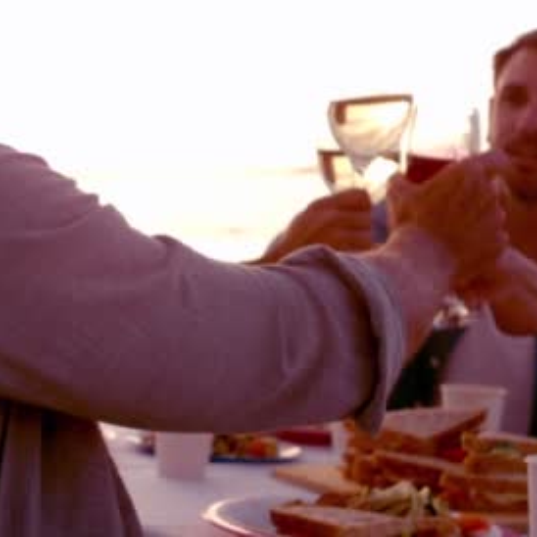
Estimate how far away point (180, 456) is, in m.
2.617
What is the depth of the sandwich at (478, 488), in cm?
239.5
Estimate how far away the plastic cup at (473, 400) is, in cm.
289.3
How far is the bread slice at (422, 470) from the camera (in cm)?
254.9
